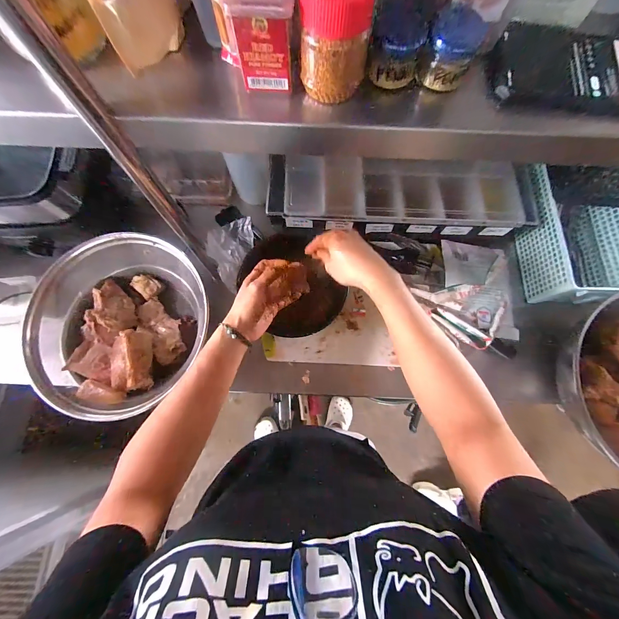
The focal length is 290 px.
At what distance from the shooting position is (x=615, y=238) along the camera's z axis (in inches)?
20.11

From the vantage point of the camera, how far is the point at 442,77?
244 millimetres

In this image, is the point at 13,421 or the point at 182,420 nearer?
the point at 182,420

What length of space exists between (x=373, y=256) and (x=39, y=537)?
31.55 inches

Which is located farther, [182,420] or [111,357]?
[111,357]

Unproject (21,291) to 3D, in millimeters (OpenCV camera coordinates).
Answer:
(-525, -32, 521)

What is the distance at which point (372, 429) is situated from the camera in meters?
1.309

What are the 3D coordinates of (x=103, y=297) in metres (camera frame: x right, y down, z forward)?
(-0.343, -0.021, 0.477)

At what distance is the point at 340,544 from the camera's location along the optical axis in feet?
0.733

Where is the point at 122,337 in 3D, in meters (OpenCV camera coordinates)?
(-0.281, 0.042, 0.429)

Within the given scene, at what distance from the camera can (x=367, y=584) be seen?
0.196 m

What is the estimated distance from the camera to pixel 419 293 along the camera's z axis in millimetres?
537

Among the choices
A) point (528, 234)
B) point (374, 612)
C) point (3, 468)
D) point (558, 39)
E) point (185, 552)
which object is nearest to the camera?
point (374, 612)

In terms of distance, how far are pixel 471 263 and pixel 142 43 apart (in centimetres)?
57.1

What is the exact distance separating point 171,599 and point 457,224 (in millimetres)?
602

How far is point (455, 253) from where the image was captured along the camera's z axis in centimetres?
56.2

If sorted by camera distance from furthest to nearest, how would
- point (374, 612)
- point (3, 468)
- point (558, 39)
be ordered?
point (3, 468), point (558, 39), point (374, 612)

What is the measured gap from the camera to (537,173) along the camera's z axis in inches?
20.35

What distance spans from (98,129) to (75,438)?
5.496 feet

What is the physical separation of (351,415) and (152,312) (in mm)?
1062

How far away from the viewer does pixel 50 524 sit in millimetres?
562

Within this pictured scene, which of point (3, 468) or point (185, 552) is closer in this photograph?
point (185, 552)

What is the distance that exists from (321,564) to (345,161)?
580 mm
